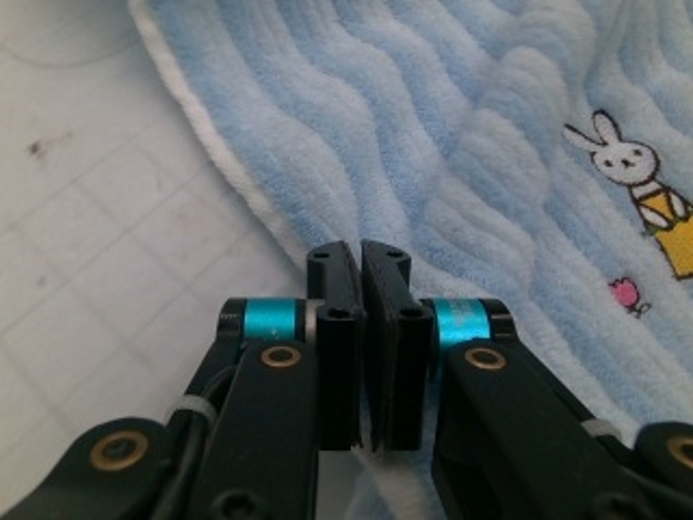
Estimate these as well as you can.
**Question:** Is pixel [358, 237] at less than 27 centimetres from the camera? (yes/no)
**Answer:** Yes

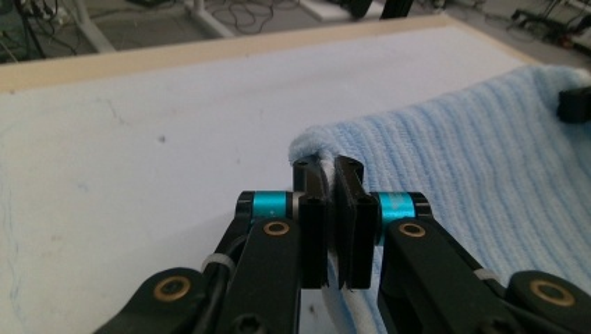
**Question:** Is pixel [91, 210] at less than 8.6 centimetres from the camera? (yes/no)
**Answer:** No

